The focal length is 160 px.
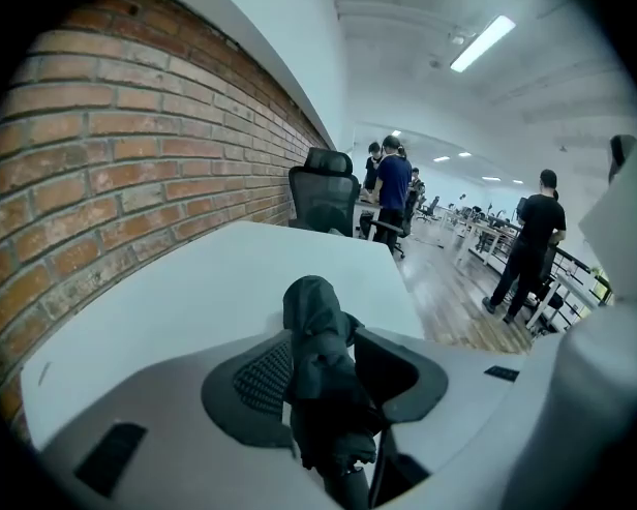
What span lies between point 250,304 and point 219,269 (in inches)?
5.36

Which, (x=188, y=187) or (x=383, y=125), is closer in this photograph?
(x=188, y=187)

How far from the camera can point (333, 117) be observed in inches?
52.64

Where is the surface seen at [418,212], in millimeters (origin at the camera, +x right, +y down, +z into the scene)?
(3596, -1535, 4980)

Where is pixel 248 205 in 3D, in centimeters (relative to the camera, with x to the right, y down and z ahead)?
(-31.8, -22.6, 66.2)

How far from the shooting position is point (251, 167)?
612 millimetres

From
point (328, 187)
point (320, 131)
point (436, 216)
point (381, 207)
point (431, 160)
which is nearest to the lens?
point (328, 187)

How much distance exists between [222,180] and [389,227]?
2.840 feet

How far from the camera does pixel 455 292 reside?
5.207 feet

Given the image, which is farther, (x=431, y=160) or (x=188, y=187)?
(x=431, y=160)

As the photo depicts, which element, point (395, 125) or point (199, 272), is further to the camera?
point (395, 125)

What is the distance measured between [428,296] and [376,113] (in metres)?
2.92

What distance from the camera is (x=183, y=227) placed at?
367mm

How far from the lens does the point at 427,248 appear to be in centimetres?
275.4

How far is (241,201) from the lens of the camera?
605 mm

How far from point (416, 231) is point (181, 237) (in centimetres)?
452.2

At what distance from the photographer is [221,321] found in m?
0.20

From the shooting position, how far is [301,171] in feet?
2.99

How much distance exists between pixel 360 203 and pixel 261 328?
1.56m

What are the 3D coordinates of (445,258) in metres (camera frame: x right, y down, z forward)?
(2.372, 0.059, 2.460)

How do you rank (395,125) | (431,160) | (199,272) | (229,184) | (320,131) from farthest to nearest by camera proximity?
1. (431,160)
2. (395,125)
3. (320,131)
4. (229,184)
5. (199,272)

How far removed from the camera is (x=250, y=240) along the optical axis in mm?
455

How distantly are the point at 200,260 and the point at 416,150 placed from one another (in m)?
5.21
